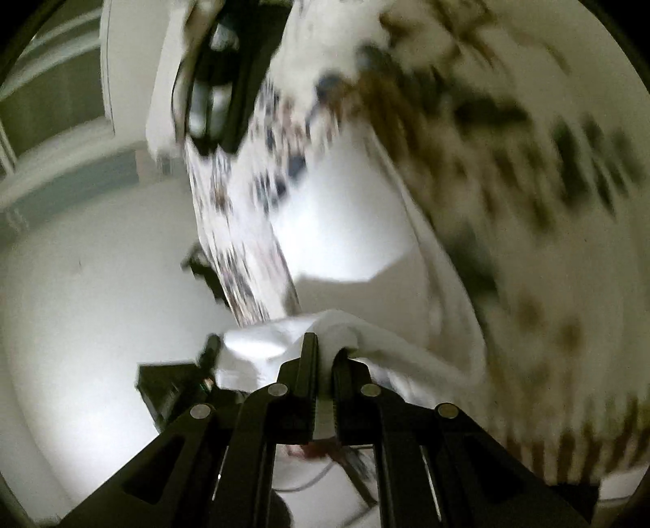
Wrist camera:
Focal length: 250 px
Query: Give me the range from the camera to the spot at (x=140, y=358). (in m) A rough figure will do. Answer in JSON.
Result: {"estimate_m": 1.43}
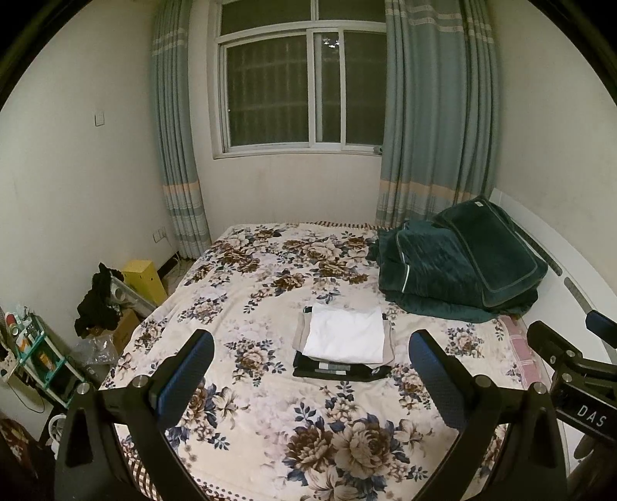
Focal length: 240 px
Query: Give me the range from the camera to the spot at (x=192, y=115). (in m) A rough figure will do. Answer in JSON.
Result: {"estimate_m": 1.45}
